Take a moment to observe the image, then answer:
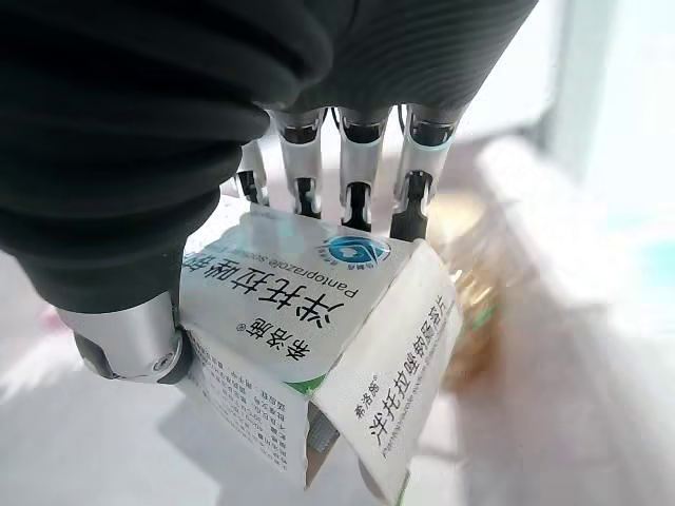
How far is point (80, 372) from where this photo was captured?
24.7 cm

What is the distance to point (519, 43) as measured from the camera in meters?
0.144

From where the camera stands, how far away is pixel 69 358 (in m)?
0.263

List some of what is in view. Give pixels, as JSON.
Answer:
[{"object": "medicine box", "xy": [316, 348]}]

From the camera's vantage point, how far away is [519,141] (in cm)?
16.5
